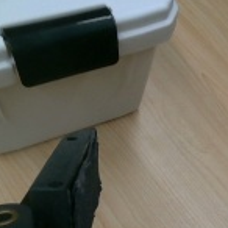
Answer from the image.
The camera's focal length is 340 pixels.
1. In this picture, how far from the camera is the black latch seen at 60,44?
21.5 cm
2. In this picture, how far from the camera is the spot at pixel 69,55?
22.1 cm
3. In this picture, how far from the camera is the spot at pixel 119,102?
32.3 cm
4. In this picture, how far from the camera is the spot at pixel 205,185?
31.6 cm
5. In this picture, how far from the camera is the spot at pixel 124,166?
32.2 cm
